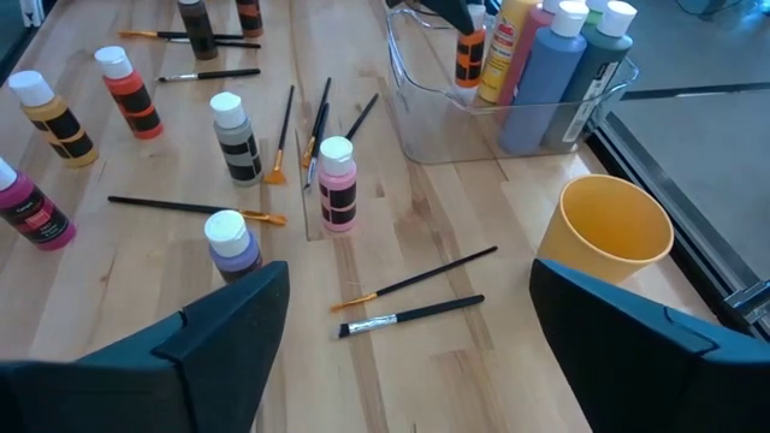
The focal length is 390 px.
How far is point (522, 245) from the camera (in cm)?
39.2
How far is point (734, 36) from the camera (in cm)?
255.9
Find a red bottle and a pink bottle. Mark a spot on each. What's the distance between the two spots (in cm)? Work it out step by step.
Red bottle: at (124, 82), depth ≈ 39.9 cm
Pink bottle: at (338, 164), depth ≈ 31.7 cm
Offset in the image plane ≈ 24.9 cm
Depth offset = 39.9 − 31.7 = 8.2 cm
Distance = √(offset in the image plane² + depth offset²) = √(24.9² + 8.2²) = 26.2 cm
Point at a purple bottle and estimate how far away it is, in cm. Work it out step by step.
Position in the image: (234, 248)
Edges: (210, 254), (252, 233)
Apparent size = √((252 − 210)² + (254 − 233)²) = 47 px
True size ≈ 3.2 cm
Depth = focal length × true size ÷ apparent size = 390 × 3.2 ÷ 47 = 26.6 cm
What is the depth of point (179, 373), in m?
0.059
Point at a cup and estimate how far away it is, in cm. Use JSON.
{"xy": [608, 236], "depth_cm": 33.2}
